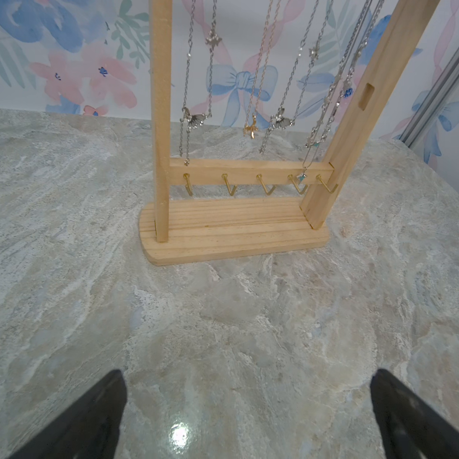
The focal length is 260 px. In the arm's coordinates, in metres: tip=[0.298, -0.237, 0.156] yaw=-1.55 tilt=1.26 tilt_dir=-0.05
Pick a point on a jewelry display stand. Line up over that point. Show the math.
Jewelry display stand: pixel (190, 230)
Spot straight below the gripper: (206, 444)
Offset right in the picture ≈ -0.043 m
Offset up in the picture ≈ 0.189 m
Picture right, in the arm's axes = (cos(yaw), sin(yaw)) = (cos(-1.55), sin(-1.55)) = (0.021, -1.000)
Picture up, in the arm's axes = (-sin(yaw), cos(yaw)) = (1.000, 0.021)
Move = offset right · picture right + offset up · picture up = -0.043 · (0.021, -1.000) + 0.189 · (1.000, 0.021) = (0.188, 0.047) m
New position = tip + move = (0.298, -0.237) + (0.188, 0.047) = (0.486, -0.190) m
Distance to move = √(0.188² + 0.047²) = 0.194 m
Lined up before the move (within 0.02 m)? 0.194 ≥ 0.02, so no
